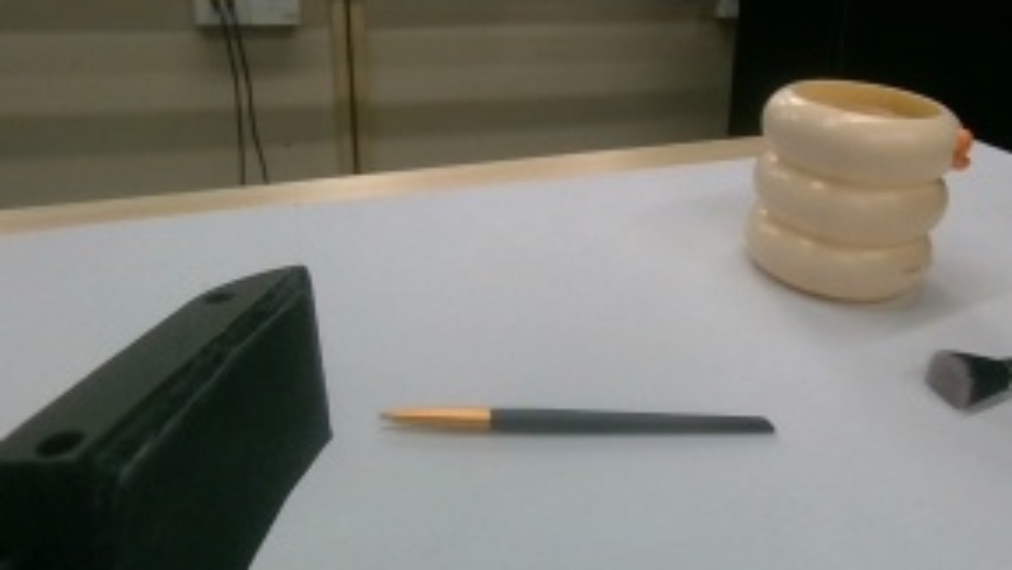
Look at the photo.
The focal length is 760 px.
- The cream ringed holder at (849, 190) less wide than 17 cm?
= yes
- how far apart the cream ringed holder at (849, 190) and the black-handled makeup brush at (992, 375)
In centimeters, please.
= 10.8
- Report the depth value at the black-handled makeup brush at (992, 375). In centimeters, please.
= 32.3
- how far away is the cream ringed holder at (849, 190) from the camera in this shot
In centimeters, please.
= 37.5
